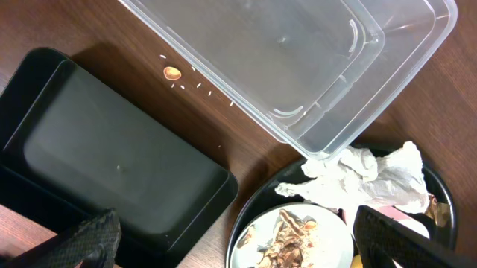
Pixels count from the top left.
1. lateral offset of the shallow black rectangular tray near (43, 181) from the gripper fingers in cm?
Left by 25.6cm
2. Should the hand be moved left or right to match up with the plate near (335, 253)?
Right
3. The white tissue near (360, 179) is to the right of the end effector, true? (yes/no)
Yes
4. Robot, how far forward along the tool axis is the shallow black rectangular tray near (43, 181) from your fingertips in cm?
18.2cm
